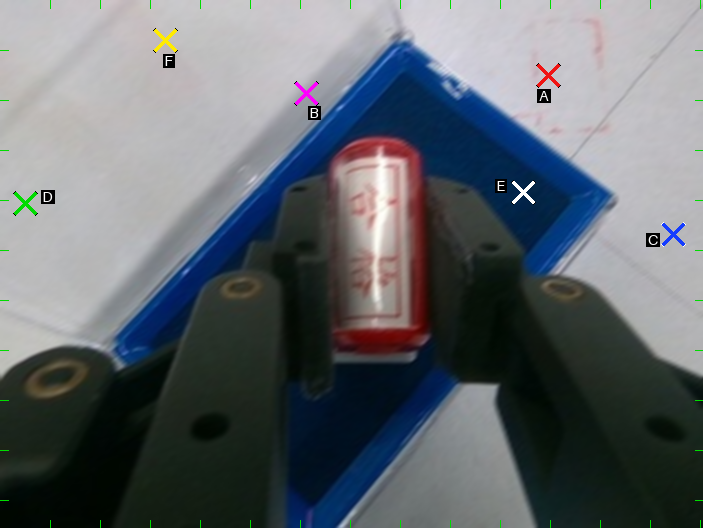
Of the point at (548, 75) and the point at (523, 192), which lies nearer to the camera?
The point at (523, 192)
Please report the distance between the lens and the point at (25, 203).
6.5 in
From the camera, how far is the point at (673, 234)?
6.1 in
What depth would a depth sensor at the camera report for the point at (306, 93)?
6.7 in
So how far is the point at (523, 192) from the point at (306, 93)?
3.2 in
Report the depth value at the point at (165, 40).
6.9 in
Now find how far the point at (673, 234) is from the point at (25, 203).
8.6 in
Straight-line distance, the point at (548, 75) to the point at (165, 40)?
5.5 in
